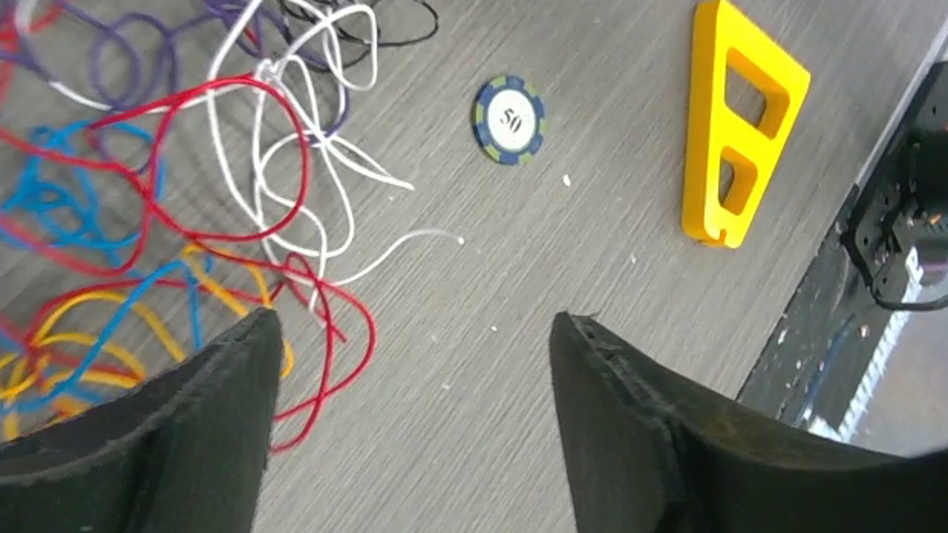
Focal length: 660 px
Input: Would a leftward swipe starting at the poker chip seen at (507, 104), as seen by the camera, head toward the yellow plastic triangle seen at (728, 43)? Format: JSON
Output: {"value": "no"}
Input: After the wrist spins the camera half a turn around its viewing axis, where would the poker chip seen at (507, 104) be relative to the yellow plastic triangle seen at (728, 43): left or right? Format: JSON
Output: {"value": "right"}
